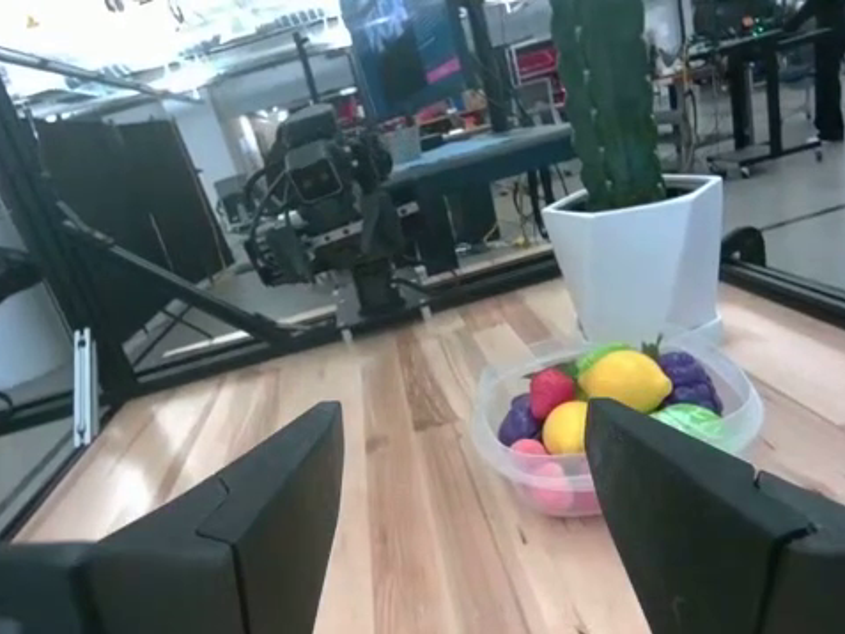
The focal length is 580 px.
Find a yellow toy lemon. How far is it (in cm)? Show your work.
Position in the image: (627, 379)
Edge pixels: (590, 367), (670, 390)
Size in the image = √((670 - 590)² + (390 - 367)²) = 83 px
Real size ≈ 4.9 cm
Distance from the camera = focal length · real size / size in the image = 580 · 4.9 / 83 = 34.2 cm
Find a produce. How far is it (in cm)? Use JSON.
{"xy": [521, 425], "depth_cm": 39.5}
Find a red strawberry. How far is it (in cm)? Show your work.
Position in the image: (553, 386)
Edge pixels: (531, 402), (569, 376)
Size in the image = √((569 - 531)² + (402 - 376)²) = 46 px
Real size ≈ 3.1 cm
Distance from the camera = focal length · real size / size in the image = 580 · 3.1 / 46 = 39.1 cm
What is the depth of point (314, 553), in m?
0.085
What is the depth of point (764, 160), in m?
4.502
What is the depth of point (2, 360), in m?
3.641
